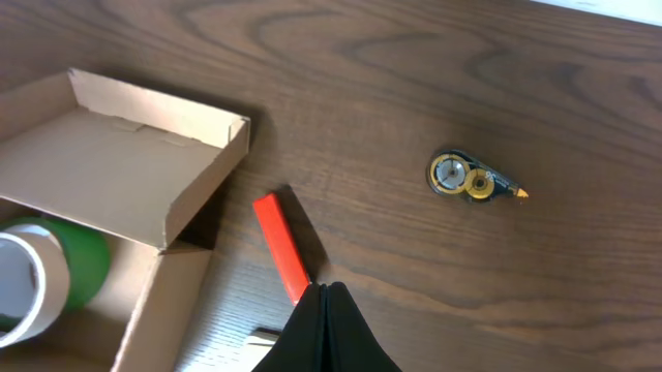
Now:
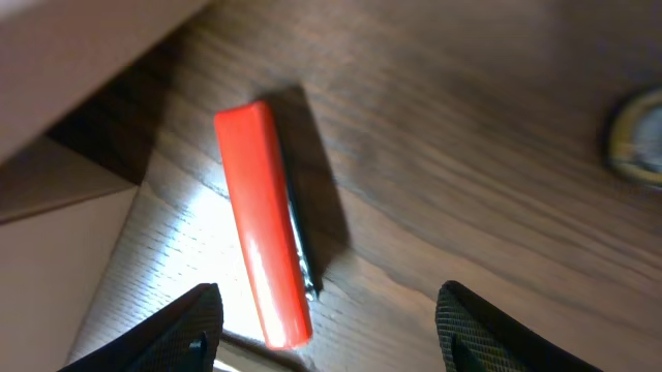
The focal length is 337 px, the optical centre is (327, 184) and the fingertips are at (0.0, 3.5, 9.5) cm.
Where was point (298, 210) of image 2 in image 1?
[297, 244]
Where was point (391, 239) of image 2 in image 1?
[346, 249]
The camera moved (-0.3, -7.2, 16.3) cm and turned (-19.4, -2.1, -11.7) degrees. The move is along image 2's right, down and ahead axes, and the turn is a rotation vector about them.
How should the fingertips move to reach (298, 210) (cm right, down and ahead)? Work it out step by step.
Same point in image 1: (297, 244)
Lens distortion: small
Without the rotation = (297, 244) rotated by (19.4, 2.1, 11.7) degrees = (310, 123)
Shift in y = 123 - 210 = -87 px
Pixels from centre = 123 - 184 = -61 px
Depth = (focal length × move down - pixels from centre × move ahead) / shift = (337 × (-7.2) - (-61) × 16.3) / (-87) = (-2426.4 - (-994.3)) / (-87) = -1432.1 / (-87) = 16.5 cm
Right of the camera = (x - centre x) × depth / focal length = (298 - 327) × 16.5 / 337 = -1.4 cm
Down from the camera = (y - centre y) × depth / focal length = (210 - 184) × 16.5 / 337 = 1.3 cm
From the fingertips = (right, down, depth) - fingertips = (-1.4, 1.3, 16.5) - (0.0, 3.5, 9.5) = (-1.4, -2.2, 7.0) cm
Is that point where the fingertips would close? no
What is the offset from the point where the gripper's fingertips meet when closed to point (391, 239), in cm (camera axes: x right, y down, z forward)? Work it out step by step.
Same point in image 1: (346, 249)
Lens distortion: small
Without the rotation = (346, 249) rotated by (19.4, 2.1, 11.7) degrees = (356, 138)
Shift in y = 138 - 239 = -101 px
Pixels from centre = 138 - 184 = -46 px
Depth = (focal length × move down - pixels from centre × move ahead) / shift = (337 × (-7.2) - (-46) × 16.3) / (-101) = (-2426.4 - (-749.8)) / (-101) = -1676.6 / (-101) = 16.6 cm
Right of the camera = (x - centre x) × depth / focal length = (391 - 327) × 16.6 / 337 = 3.2 cm
Down from the camera = (y - centre y) × depth / focal length = (239 - 184) × 16.6 / 337 = 2.7 cm
From the fingertips = (right, down, depth) - fingertips = (3.2, 2.7, 16.6) - (0.0, 3.5, 9.5) = (3.2, -0.8, 7.1) cm
Is that point where the fingertips would close? no
